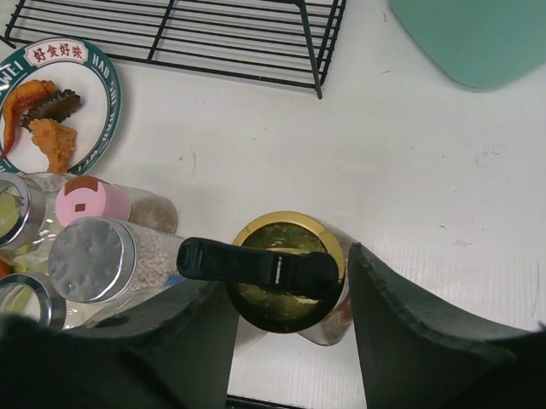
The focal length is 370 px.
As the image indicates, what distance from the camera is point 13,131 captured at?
18.13 inches

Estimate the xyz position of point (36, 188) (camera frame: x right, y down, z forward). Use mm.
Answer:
(-206, -14, 334)

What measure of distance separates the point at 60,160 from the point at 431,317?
1.470 ft

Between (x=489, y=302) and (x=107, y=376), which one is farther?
(x=489, y=302)

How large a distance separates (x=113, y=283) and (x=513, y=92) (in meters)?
0.40

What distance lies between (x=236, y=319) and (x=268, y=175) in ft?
0.90

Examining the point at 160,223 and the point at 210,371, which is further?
the point at 160,223

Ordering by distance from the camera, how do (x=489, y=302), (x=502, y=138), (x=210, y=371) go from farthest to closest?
(x=502, y=138), (x=489, y=302), (x=210, y=371)

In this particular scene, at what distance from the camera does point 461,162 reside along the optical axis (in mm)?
352

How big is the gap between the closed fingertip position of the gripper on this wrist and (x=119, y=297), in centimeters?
15.5

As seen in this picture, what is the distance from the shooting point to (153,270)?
274mm

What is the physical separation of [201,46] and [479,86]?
313 mm

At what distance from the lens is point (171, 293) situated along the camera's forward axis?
0.09 m

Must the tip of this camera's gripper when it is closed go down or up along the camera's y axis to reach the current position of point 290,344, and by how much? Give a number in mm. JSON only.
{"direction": "down", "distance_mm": 116}

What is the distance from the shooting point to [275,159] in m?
0.40

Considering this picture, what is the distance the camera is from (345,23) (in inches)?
16.21

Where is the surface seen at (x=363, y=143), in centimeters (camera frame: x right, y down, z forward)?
(9.4, -6.4, 37.9)

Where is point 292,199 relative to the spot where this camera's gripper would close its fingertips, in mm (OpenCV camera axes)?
(11, -24, 234)

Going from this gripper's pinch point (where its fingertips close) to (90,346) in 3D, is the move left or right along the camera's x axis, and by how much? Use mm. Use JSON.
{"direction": "left", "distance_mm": 31}

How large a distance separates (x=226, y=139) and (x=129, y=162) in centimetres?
11.8

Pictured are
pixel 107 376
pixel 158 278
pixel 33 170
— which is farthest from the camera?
pixel 33 170

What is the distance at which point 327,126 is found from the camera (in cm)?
39.1

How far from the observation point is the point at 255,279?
79mm

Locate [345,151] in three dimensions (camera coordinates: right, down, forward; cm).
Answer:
(7.7, -5.6, 38.1)

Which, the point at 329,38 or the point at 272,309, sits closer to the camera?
the point at 272,309

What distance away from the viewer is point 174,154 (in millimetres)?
424

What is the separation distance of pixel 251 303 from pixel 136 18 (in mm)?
483
